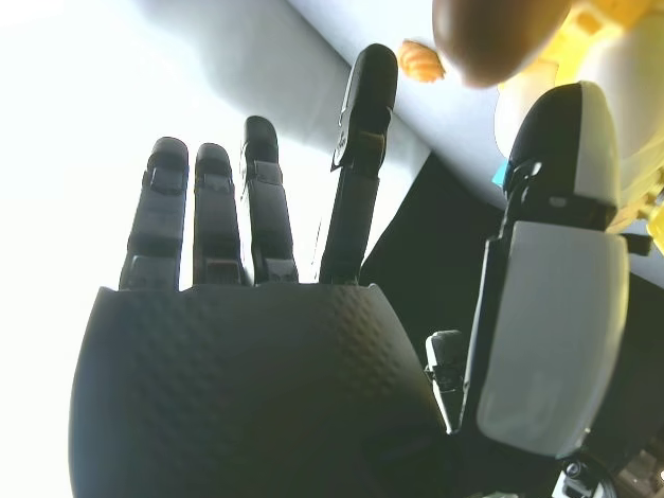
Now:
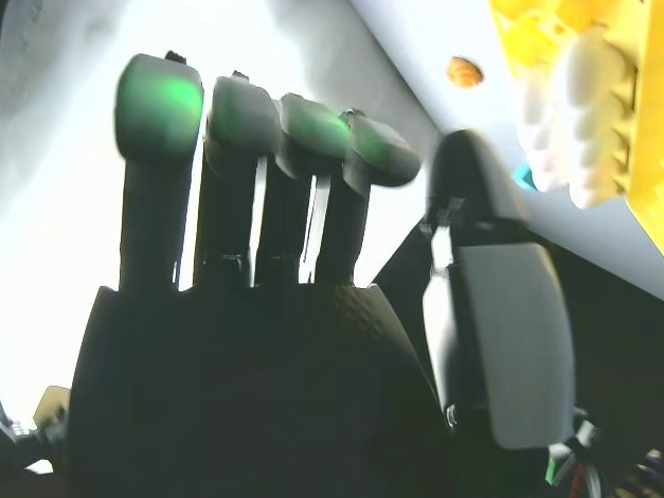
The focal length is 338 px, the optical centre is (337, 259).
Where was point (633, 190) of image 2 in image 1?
[659, 218]
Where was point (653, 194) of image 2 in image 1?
out of view
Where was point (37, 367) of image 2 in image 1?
out of view
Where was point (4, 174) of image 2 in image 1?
out of view
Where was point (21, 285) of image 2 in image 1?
out of view
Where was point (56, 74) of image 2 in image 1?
out of view
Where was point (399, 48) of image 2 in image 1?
[335, 27]
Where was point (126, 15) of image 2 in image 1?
out of view
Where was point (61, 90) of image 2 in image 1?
out of view
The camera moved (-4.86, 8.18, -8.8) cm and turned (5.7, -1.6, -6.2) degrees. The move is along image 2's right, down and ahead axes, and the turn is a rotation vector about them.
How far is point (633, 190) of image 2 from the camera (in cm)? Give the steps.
Match in image 1: (659, 218)
Lens distortion: too large to triangulate
Estimated depth ≈ 29.2 cm
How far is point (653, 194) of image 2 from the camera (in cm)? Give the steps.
Match in image 1: out of view, so can't triangulate
Estimated depth ≈ 27.3 cm
